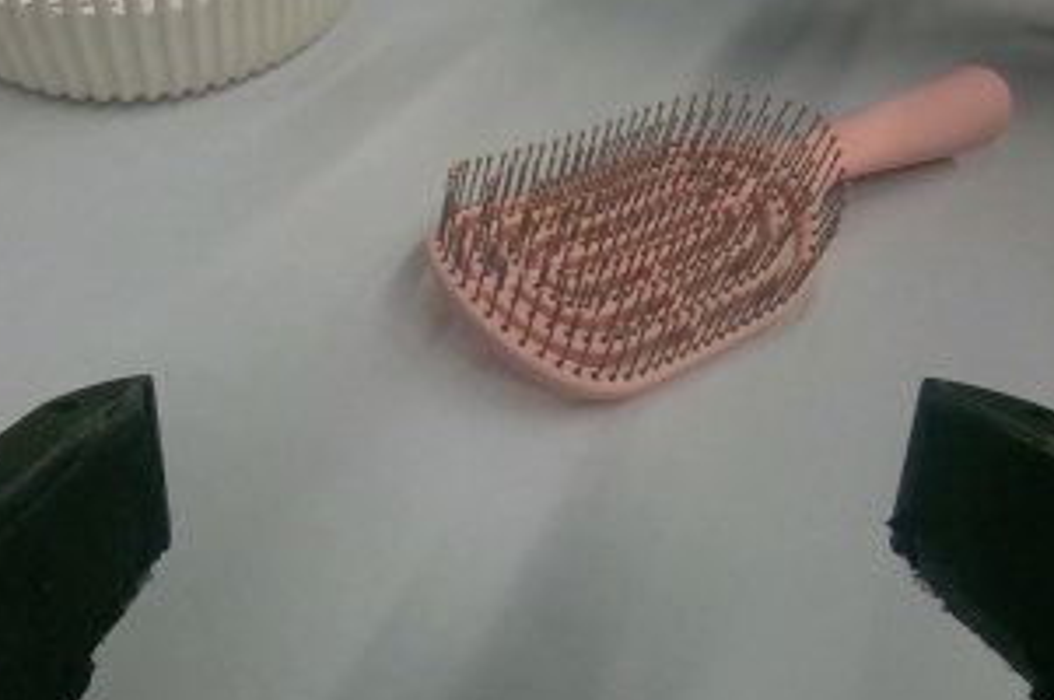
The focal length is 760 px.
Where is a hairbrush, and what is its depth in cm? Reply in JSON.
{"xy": [628, 239], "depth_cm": 21.0}
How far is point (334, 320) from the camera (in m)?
0.195
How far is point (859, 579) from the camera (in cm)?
17.0
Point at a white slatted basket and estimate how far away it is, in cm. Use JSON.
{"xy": [99, 15], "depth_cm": 20.6}
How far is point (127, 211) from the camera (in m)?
0.208
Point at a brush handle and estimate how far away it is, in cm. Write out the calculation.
Pixel: (943, 117)
Edge pixels: (912, 89), (935, 159)
Apparent size = sqrt((935 - 912)^2 + (159 - 89)^2) = 74 px
Actual size: about 2.4 cm
Depth = focal length * actual size / apparent size = 760 * 2.4 / 74 = 24.6 cm
